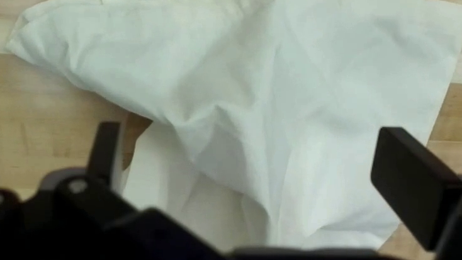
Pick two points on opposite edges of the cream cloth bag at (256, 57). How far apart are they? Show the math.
Physical size ≈ 34.7 cm
Edges: (21, 57), (456, 57)
Size in the image = 456 − 21 = 435 px
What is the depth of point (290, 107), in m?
0.324
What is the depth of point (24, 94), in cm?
35.2
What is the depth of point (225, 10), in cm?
33.2
